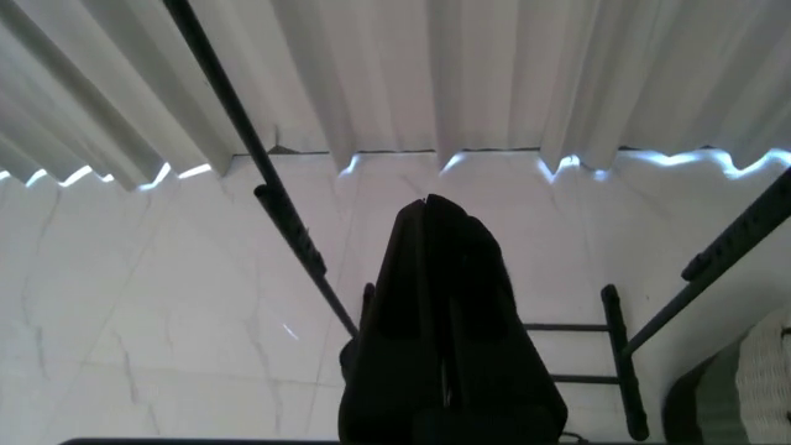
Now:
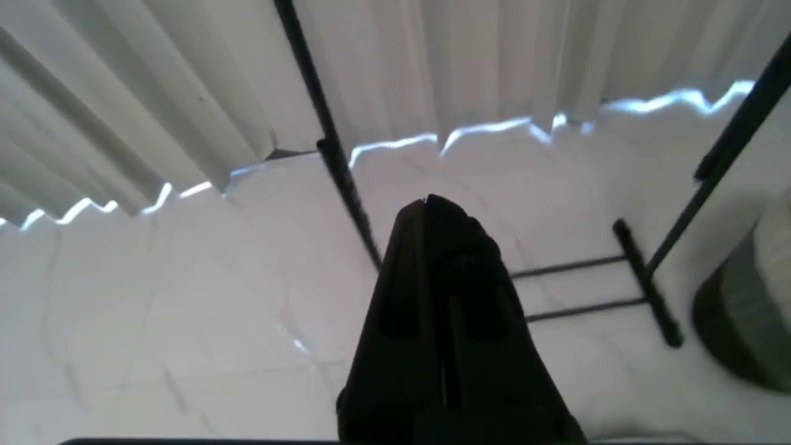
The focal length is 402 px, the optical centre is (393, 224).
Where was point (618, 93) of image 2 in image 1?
[639, 143]
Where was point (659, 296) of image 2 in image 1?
[635, 378]
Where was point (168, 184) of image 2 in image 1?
[167, 164]
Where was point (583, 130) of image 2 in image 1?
[597, 177]
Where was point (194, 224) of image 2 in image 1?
[184, 209]
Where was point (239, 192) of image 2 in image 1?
[233, 182]
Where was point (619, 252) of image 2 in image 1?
[602, 322]
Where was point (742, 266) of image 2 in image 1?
[721, 377]
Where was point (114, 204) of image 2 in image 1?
[111, 177]
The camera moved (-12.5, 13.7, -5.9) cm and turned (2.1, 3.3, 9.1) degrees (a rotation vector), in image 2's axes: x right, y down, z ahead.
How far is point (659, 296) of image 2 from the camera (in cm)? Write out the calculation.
In image 1: (635, 378)
Lens distortion: small
Corrected for the turn = (635, 378) rotated by (-2.1, -3.3, -9.1) degrees = (629, 352)
Parallax in y = 352 - 296 = 56 px
Pixels from centre = 352 - 224 = 128 px
Depth = (focal length * move down - pixels from centre * move ahead) / parallax = (402 * 13.7 - 128 * (-5.9)) / 56 = (5507.4 - (-755.2)) / 56 = 6262.6 / 56 = 111.8 cm
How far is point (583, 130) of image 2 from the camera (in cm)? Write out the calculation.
In image 1: (597, 177)
Lens distortion: small
Corrected for the turn = (597, 177) rotated by (-2.1, -3.3, -9.1) degrees = (559, 164)
Parallax in y = 164 - 130 = 34 px
Pixels from centre = 164 - 224 = -60 px
Depth = (focal length * move down - pixels from centre * move ahead) / parallax = (402 * 13.7 - (-60) * (-5.9)) / 34 = (5507.4 - 354) / 34 = 5153.4 / 34 = 151.6 cm
